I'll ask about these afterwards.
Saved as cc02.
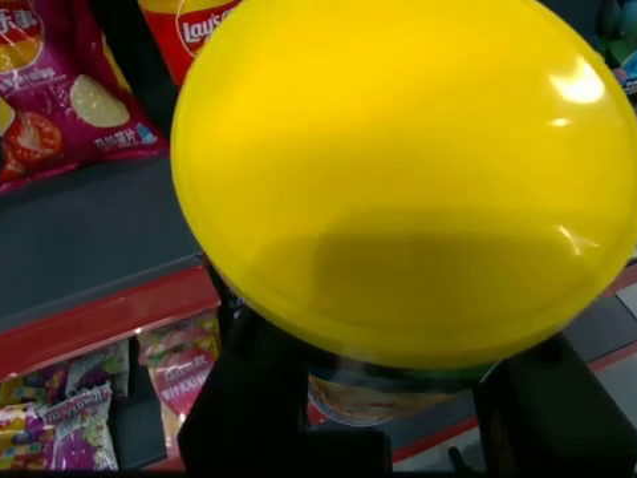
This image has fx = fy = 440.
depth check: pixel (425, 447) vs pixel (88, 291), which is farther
pixel (425, 447)
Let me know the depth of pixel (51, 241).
15.7 inches
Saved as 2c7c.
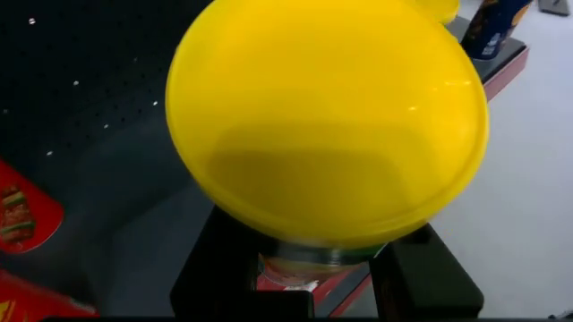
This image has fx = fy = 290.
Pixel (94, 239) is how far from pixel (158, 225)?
2.7 inches
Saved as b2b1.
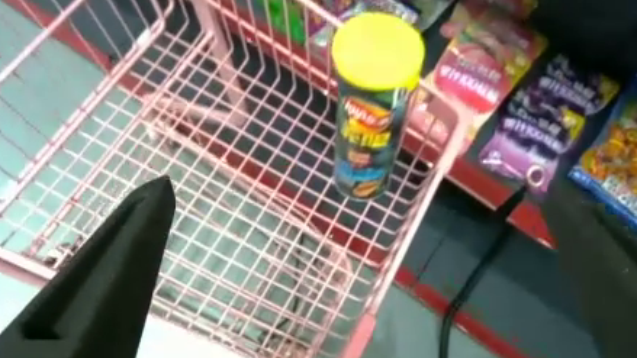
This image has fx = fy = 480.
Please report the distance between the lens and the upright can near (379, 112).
15.0 inches
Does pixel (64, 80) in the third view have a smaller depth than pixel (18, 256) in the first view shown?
no
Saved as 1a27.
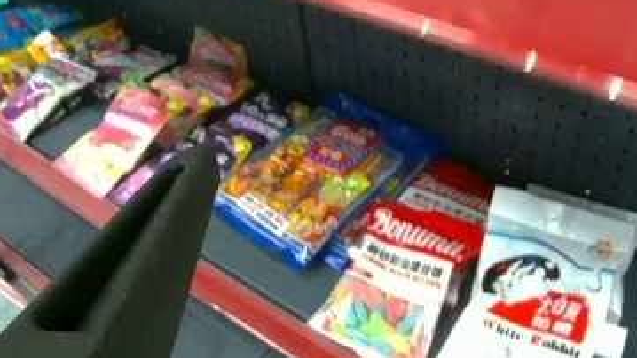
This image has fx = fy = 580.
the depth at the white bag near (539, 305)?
20.3 inches
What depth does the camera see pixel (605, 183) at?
23.7 inches
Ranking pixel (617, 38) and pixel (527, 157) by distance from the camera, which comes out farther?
pixel (527, 157)
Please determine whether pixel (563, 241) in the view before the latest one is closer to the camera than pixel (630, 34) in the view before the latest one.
yes
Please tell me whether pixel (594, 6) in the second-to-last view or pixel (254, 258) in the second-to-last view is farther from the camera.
pixel (254, 258) in the second-to-last view
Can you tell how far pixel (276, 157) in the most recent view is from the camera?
28.2 inches
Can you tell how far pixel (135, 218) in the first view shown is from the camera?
15.8 inches
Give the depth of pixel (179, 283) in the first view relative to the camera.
13.8 inches
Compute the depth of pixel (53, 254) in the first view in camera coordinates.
15.3 inches
